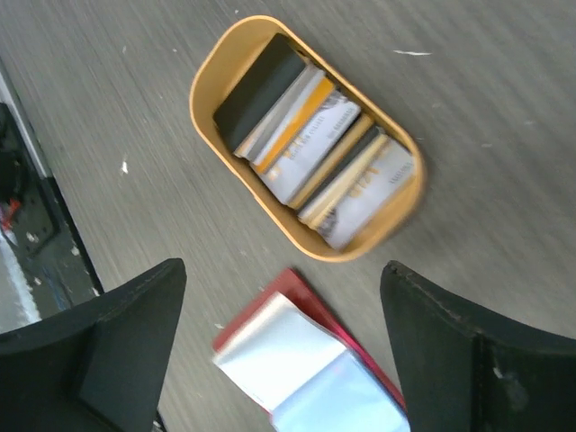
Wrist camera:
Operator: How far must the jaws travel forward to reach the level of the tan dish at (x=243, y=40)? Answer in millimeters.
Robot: 214mm
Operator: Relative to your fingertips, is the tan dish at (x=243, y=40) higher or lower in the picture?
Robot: higher
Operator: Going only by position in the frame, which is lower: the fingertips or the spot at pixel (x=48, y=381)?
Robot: the spot at pixel (x=48, y=381)
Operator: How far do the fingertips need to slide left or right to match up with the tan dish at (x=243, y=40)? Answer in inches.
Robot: left: 1.2in
